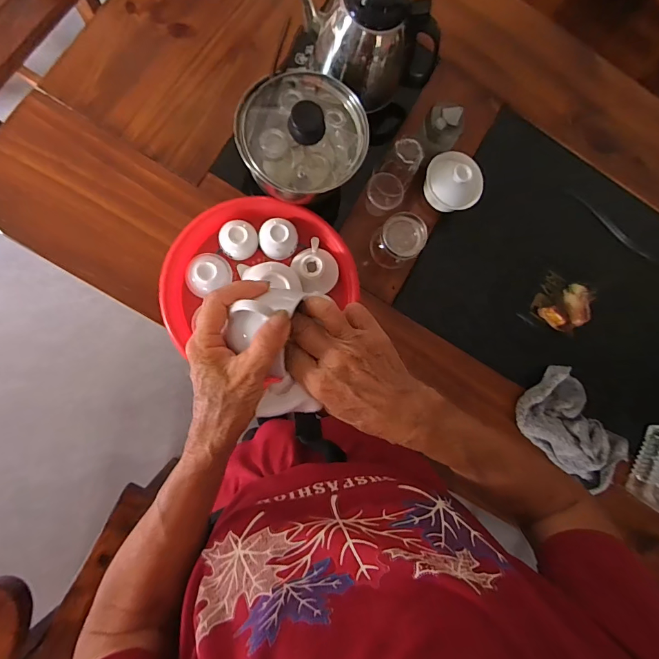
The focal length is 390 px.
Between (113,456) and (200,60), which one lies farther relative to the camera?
(113,456)

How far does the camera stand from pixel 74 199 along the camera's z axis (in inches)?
20.59

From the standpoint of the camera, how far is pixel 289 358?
1.046 feet

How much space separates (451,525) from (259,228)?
42.0 cm

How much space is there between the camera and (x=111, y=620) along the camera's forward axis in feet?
0.97

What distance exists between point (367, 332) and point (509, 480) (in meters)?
0.17

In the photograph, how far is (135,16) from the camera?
55.9 cm

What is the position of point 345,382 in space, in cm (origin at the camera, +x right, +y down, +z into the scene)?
(1.2, 4.1, 29.7)

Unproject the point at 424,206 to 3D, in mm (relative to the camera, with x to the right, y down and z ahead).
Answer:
(148, -192, 611)

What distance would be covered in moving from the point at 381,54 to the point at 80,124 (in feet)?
1.36

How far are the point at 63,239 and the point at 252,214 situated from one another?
0.826ft

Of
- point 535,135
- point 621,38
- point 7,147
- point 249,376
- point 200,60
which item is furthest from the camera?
point 621,38

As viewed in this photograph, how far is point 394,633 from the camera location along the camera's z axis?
0.695ft

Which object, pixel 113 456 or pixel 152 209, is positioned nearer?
pixel 152 209

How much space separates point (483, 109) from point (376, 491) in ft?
1.99

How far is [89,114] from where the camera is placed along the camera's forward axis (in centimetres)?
53.6

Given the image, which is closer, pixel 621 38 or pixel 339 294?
pixel 339 294

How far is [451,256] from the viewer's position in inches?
24.26

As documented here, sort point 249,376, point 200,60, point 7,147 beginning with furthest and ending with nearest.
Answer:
point 200,60, point 7,147, point 249,376

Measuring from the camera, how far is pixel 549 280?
62.0cm

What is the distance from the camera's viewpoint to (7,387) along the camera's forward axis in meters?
1.14

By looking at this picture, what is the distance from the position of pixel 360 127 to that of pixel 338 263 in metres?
0.17

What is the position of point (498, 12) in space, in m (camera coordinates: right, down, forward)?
(0.290, -0.545, 0.675)
